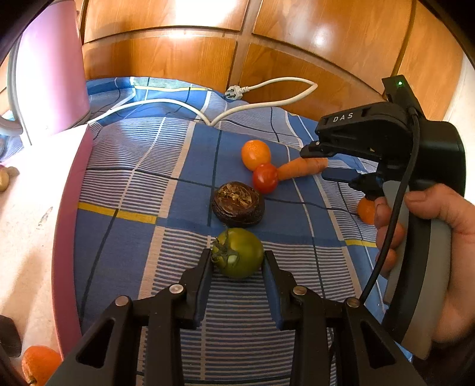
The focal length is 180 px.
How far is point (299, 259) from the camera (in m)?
0.140
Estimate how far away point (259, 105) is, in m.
0.196
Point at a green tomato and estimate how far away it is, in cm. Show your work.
Location: (238, 252)
Edge pixels: (221, 233), (253, 272)
Apparent size = sqrt((253 - 221)^2 + (272 - 233)^2) = 50 px
Actual size ≈ 3.1 cm
Depth = focal length * actual size / apparent size = 180 * 3.1 / 50 = 11.2 cm
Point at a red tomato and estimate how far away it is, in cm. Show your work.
Location: (266, 176)
Edge pixels: (264, 163), (266, 193)
Apparent size = sqrt((266 - 264)^2 + (193 - 163)^2) = 30 px
Actual size ≈ 3.0 cm
Depth = focal length * actual size / apparent size = 180 * 3.0 / 30 = 18.0 cm
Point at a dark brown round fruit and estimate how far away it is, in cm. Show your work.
Location: (236, 204)
Edge pixels: (214, 194), (262, 217)
Apparent size = sqrt((262 - 214)^2 + (217 - 194)^2) = 53 px
Actual size ≈ 4.2 cm
Depth = focal length * actual size / apparent size = 180 * 4.2 / 53 = 14.3 cm
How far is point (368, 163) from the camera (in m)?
0.323
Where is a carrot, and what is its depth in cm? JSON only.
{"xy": [300, 166], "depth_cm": 19.8}
